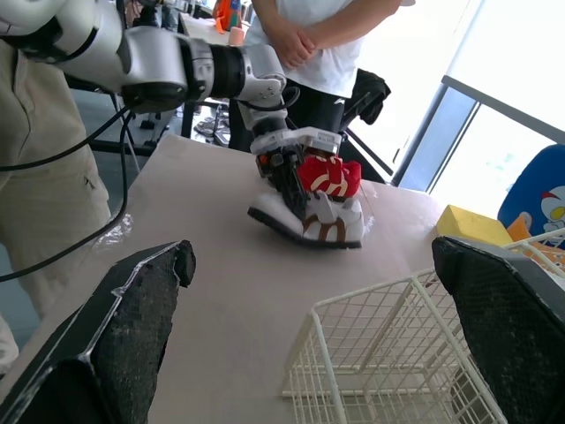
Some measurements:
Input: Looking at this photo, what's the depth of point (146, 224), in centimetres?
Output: about 42.2 centimetres
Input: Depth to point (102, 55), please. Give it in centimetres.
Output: about 30.0 centimetres
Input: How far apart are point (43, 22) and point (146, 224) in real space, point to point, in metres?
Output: about 0.230 metres
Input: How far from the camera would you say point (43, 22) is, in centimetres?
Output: about 24.8 centimetres
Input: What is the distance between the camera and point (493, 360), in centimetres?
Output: about 7.6 centimetres
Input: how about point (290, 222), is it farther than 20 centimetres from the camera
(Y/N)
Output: Y
